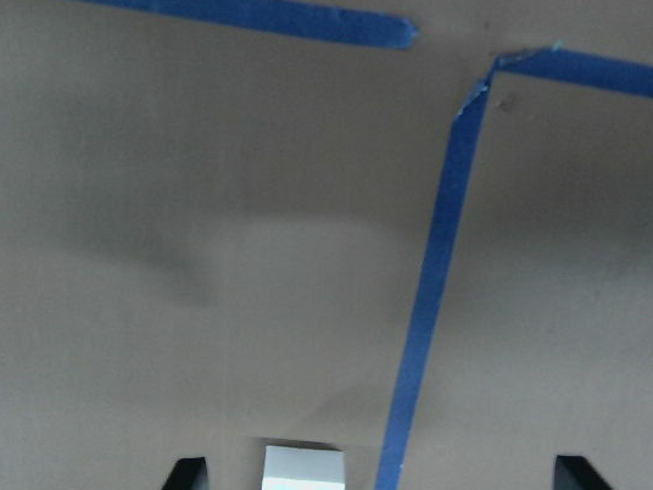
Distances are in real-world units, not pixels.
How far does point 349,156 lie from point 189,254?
6.7 cm

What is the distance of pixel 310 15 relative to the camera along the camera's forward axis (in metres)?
0.178

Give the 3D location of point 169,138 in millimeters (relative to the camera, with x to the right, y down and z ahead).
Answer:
(-52, -35, 190)

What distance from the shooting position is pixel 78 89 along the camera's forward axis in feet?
0.605

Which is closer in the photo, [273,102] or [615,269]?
[273,102]

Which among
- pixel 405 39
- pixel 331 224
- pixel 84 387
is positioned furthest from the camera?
pixel 84 387

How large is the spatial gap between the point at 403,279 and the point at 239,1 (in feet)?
0.356

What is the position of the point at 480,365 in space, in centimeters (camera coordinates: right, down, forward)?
(6.2, 4.8, 22.3)

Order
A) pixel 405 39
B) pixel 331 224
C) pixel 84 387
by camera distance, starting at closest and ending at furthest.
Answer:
1. pixel 405 39
2. pixel 331 224
3. pixel 84 387

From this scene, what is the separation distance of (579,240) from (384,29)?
0.337 ft

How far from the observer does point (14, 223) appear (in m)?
0.200

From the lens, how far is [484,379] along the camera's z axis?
226 millimetres

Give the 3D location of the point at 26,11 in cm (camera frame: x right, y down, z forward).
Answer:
(-9.2, -7.1, 17.6)

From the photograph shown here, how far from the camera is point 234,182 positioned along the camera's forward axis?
19.6 centimetres

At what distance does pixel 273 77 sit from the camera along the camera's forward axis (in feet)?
0.602

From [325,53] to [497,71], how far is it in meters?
0.056

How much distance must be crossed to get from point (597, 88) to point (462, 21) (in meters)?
0.051

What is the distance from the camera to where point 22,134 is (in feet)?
0.621

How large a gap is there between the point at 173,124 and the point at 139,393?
0.353ft

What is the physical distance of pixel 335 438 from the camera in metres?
0.234

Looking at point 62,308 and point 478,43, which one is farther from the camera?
point 62,308

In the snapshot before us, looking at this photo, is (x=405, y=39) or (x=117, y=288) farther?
(x=117, y=288)

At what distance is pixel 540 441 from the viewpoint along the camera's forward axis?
238 millimetres
